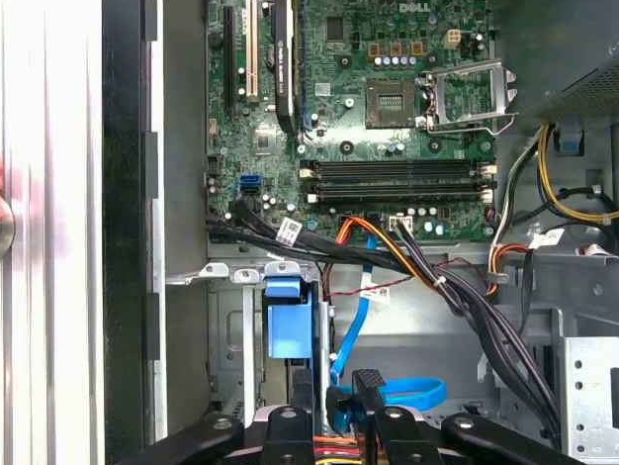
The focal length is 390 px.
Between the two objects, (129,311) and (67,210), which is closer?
(129,311)

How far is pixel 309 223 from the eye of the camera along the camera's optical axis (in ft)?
1.094

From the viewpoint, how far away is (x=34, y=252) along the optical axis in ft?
1.188

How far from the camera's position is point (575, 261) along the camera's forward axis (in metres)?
0.223

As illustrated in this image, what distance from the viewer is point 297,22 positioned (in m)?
0.284

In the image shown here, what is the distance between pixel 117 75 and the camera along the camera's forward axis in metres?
0.182

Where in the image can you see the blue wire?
[422, 400]

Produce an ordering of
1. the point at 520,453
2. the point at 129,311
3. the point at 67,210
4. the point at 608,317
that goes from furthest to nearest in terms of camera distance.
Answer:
the point at 67,210 → the point at 608,317 → the point at 129,311 → the point at 520,453

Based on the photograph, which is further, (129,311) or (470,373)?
(470,373)

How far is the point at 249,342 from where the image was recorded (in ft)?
0.649

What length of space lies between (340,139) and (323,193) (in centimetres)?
5.3

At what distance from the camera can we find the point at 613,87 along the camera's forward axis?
249mm

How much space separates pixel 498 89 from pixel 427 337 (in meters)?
0.217

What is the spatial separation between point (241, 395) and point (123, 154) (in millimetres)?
241

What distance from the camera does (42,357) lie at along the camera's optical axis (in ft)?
1.179

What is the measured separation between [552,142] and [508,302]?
15.2cm

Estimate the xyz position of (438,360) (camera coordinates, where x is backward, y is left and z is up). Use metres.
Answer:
(-0.347, -0.115, -0.114)

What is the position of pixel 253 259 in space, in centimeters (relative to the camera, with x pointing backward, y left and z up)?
(-34.7, 4.9, -2.4)
